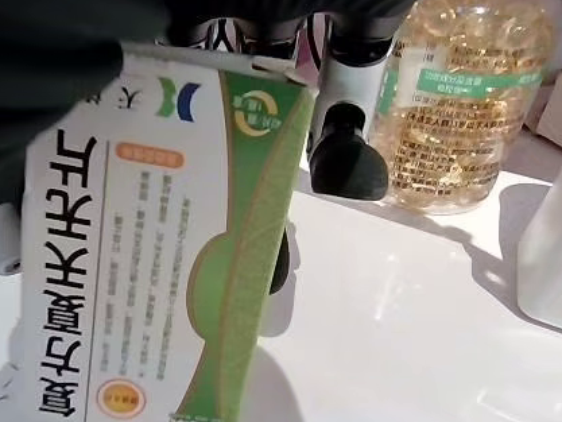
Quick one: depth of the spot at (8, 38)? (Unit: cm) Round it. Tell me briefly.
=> The camera sees the spot at (8, 38) at a depth of 4cm.
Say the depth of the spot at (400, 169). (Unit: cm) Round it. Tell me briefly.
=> The z-distance from the camera to the spot at (400, 169) is 19cm.
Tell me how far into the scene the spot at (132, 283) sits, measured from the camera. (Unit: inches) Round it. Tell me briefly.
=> Measured from the camera, the spot at (132, 283) is 3in away.
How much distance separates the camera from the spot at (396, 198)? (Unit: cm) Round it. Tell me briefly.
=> Seen from the camera, the spot at (396, 198) lies at a depth of 20cm.
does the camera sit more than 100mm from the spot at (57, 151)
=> no
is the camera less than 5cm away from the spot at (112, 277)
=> no
